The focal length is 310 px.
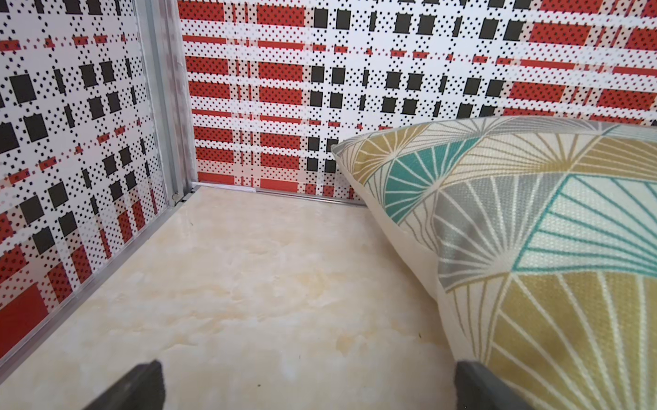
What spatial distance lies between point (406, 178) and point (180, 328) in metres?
0.235

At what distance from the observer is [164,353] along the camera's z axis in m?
0.250

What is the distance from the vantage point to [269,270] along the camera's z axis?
0.346 metres

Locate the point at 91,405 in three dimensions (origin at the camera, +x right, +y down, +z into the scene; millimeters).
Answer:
(-55, 43, 69)

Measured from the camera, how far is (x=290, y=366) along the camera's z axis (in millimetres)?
255

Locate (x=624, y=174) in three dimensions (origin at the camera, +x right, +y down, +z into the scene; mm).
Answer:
(169, -16, 194)

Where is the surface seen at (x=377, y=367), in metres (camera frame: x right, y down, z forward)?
(0.039, 0.124, 0.263)

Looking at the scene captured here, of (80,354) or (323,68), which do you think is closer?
(80,354)

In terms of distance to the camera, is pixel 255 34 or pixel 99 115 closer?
pixel 99 115

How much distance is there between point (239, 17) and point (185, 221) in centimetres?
27.5

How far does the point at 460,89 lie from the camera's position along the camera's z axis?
0.462 metres

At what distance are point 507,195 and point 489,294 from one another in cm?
6.1

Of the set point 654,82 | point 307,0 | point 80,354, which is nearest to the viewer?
point 80,354

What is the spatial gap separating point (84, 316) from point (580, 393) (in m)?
0.346

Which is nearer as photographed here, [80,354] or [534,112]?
[80,354]

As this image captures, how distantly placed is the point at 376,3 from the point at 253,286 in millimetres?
365

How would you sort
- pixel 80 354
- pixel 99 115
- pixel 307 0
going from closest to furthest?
1. pixel 80 354
2. pixel 99 115
3. pixel 307 0

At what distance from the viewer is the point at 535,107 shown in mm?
469

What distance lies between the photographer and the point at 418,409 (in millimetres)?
239

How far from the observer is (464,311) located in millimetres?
192

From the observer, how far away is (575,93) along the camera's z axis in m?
0.457

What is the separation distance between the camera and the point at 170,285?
0.312 meters

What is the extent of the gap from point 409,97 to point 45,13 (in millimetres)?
431
